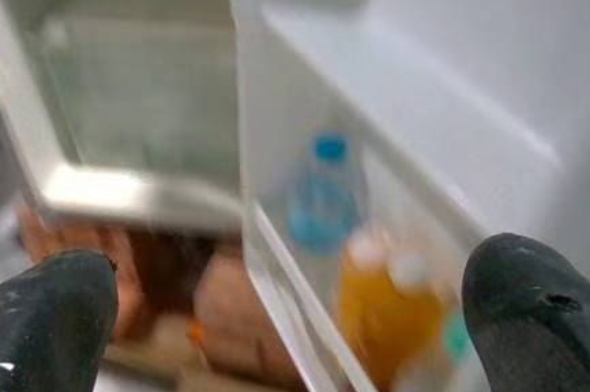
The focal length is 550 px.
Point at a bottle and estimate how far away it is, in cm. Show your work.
Location: (322, 208)
Edges: (323, 132), (323, 252)
Size in the image = 252 - 132 = 120 px
Real size ≈ 11.7 cm
Depth = focal length × real size / size in the image = 550 × 11.7 / 120 = 53.6 cm
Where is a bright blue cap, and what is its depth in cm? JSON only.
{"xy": [330, 146], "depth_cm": 49.1}
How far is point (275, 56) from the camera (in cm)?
46.0
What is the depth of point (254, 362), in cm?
83.4
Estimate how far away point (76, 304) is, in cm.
8.0
